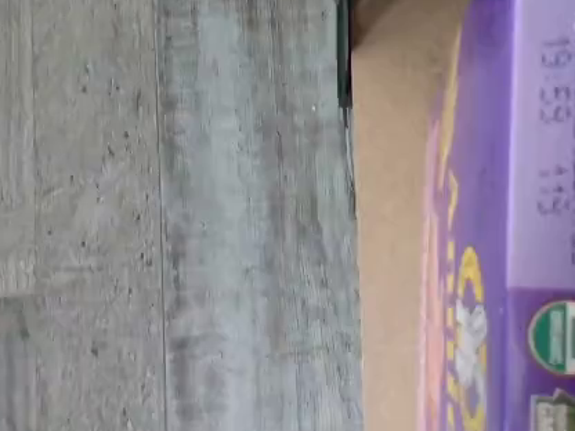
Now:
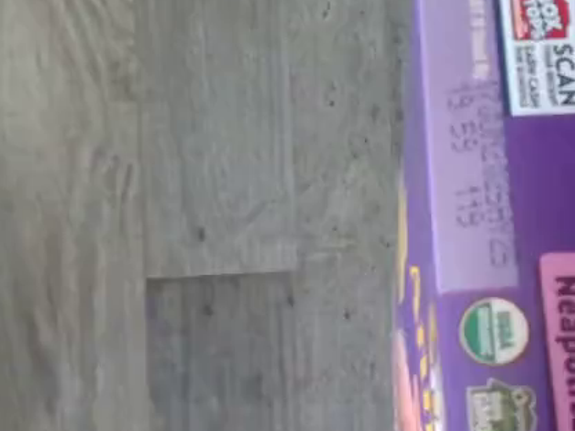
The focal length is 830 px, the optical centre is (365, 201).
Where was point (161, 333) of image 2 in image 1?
out of view
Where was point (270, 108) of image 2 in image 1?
[6, 94]
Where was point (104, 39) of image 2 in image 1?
out of view
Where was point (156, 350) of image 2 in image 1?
out of view
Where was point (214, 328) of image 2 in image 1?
out of view
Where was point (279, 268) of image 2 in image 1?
[12, 292]
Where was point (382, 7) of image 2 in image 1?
out of view
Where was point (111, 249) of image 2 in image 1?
out of view
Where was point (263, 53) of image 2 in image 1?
[0, 26]
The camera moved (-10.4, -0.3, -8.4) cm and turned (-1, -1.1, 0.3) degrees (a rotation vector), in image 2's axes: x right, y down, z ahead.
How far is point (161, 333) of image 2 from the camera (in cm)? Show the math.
Same point in image 1: out of view, so can't triangulate
Depth ≈ 46.3 cm
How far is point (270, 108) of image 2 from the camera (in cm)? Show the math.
Same point in image 1: (6, 94)
Lens distortion: small
Corrected for the turn = (6, 94) rotated by (1, 1.1, -0.3) degrees = (23, 82)
Disparity in x = 23 − 270 = -247 px
Pixels from centre = 23 − 365 = -342 px
Depth = (focal length × move right − pixels from centre × move ahead) ÷ disparity = (830 × (-10.4) − (-342) × (-8.4)) ÷ (-247) = (-8632 − 2872.8) ÷ (-247) = -11504.8 ÷ (-247) = 46.6 cm
